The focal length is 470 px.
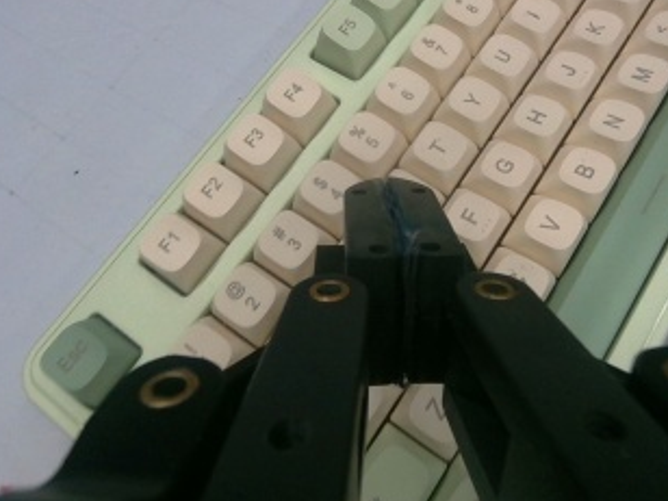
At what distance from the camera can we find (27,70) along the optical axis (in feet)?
0.736

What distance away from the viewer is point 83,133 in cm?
20.5

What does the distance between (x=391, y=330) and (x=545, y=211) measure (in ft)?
0.210

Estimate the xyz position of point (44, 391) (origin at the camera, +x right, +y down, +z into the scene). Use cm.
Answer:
(-7.9, 3.9, 13.3)

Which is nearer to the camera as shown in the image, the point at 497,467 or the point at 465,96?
the point at 497,467

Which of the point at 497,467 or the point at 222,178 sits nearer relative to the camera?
the point at 497,467

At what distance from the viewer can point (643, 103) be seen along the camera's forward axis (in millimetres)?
132

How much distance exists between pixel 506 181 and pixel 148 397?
0.344 feet

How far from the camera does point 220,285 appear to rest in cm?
13.3

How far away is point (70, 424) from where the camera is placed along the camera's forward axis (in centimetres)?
13.0

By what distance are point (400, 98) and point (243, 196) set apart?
0.178 feet

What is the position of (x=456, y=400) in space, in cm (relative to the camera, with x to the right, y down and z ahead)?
(2.1, 2.6, 8.1)

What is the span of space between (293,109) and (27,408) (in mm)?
134

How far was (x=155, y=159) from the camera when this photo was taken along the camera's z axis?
0.193 meters

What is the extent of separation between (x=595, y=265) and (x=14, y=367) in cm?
19.1

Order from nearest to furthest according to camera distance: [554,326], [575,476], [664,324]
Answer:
[575,476] → [554,326] → [664,324]

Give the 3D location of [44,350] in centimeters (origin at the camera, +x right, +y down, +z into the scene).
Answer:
(-8.1, 2.8, 13.7)

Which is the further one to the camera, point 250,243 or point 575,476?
point 250,243

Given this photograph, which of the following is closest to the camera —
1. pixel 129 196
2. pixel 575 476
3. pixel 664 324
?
pixel 575 476

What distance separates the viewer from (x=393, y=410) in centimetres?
11.7

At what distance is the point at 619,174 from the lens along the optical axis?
13.2 centimetres

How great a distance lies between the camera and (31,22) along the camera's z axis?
0.775 feet

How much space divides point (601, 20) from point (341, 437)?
0.152 meters
